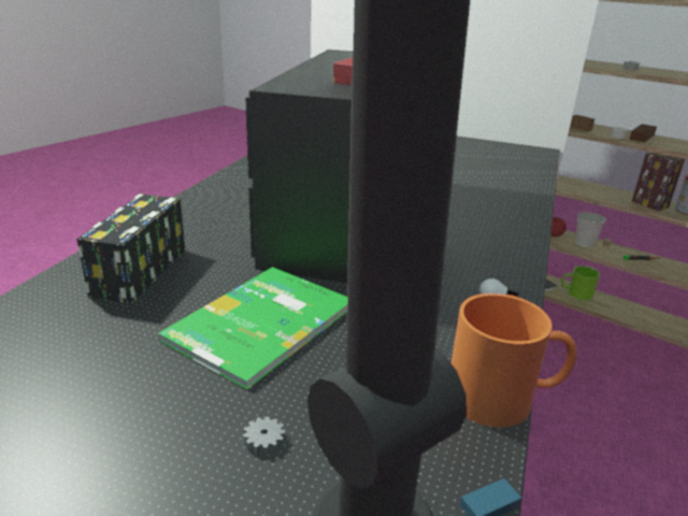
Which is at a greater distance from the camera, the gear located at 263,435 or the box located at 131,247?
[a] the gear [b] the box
b
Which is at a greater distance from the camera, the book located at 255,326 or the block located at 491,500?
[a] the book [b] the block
a
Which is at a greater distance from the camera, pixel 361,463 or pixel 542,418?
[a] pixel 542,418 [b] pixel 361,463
a
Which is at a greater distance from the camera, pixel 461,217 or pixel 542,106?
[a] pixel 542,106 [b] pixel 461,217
a
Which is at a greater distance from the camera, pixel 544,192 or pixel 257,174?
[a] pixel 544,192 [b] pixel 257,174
a
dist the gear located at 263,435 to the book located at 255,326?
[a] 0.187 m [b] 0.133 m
a
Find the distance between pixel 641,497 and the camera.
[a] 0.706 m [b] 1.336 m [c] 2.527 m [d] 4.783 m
b
